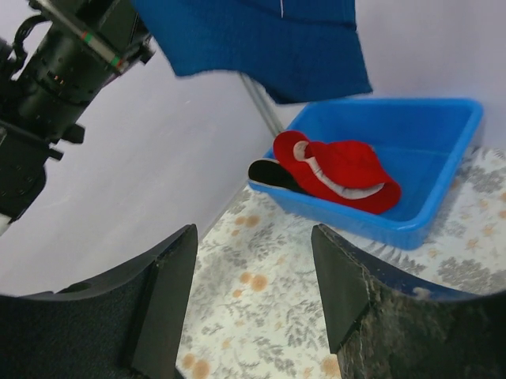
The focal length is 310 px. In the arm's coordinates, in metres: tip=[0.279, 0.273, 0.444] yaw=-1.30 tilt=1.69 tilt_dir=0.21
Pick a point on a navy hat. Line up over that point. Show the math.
Navy hat: at (322, 55)
Where the gripper would land: below the image
Offset right in the image ≈ 0.060 m
Offset up in the image ≈ 0.117 m
Image right, in the arm's axes = (cos(yaw), sin(yaw)) = (cos(-1.30), sin(-1.30)) = (0.267, -0.964)
Image up, in the arm's axes = (-sin(yaw), cos(yaw)) = (0.964, 0.267)
Move = offset right · image right + offset up · image up = 0.060 · (0.267, -0.964) + 0.117 · (0.964, 0.267) = (0.129, -0.027) m
Target = tip + move = (0.279, 0.273) + (0.129, -0.027) = (0.408, 0.246) m
Distance to move = √(0.129² + (-0.027)²) = 0.132 m
Lined up before the move (within 0.02 m)? 0.132 ≥ 0.02, so no
